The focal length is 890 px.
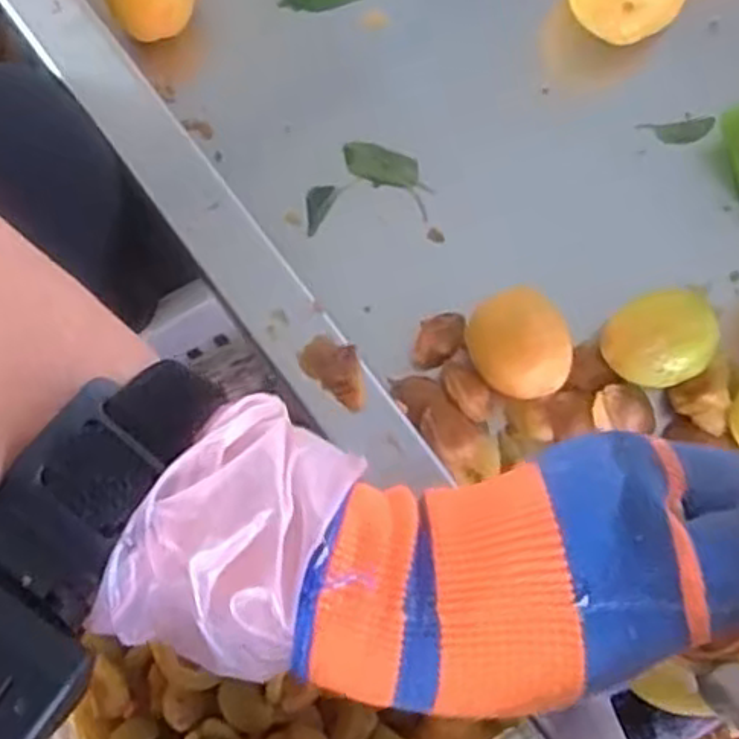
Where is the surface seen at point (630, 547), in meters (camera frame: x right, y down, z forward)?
(0.059, 0.040, 0.205)

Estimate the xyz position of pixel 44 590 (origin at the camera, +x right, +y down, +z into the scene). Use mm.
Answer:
(-79, 53, 221)

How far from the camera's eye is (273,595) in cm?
21.0

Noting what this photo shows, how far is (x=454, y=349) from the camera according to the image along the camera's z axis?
0.35 m

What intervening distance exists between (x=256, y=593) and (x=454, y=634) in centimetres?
4.6

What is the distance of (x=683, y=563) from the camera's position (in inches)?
7.99

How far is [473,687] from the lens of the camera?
0.21 meters

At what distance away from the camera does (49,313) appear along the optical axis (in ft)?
0.76

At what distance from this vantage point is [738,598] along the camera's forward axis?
203mm

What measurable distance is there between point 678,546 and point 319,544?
8.2 cm

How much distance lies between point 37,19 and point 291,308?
152 millimetres

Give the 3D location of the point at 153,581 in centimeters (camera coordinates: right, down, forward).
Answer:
(-5.2, 5.0, 21.6)

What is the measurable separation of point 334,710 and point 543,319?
363 millimetres

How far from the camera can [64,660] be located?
0.21 meters

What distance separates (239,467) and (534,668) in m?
0.08

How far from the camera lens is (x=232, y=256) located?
31.3 centimetres

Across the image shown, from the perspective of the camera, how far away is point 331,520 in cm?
21.7
